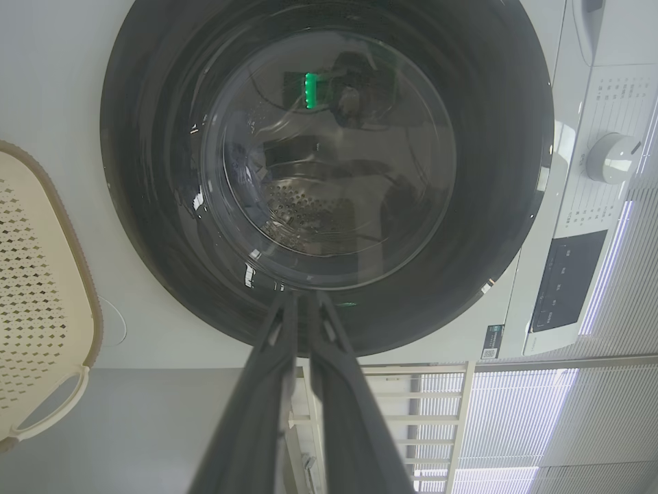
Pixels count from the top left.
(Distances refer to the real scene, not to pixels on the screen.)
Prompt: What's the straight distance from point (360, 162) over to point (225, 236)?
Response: 19.2 centimeters.

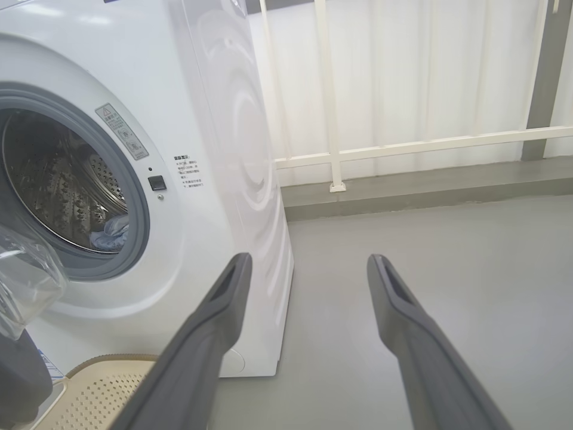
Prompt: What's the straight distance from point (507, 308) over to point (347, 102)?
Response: 102.5 centimeters.

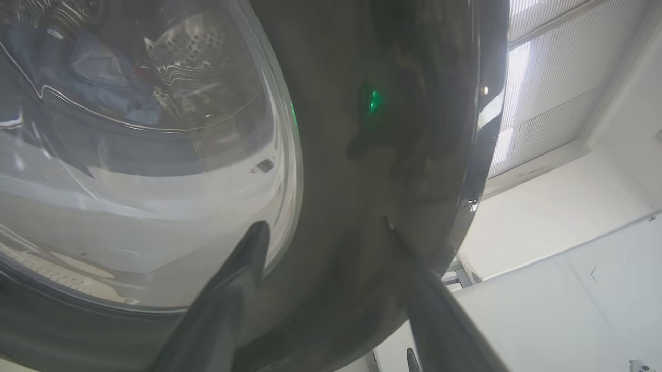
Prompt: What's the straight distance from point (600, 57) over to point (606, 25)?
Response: 10.6 centimeters.

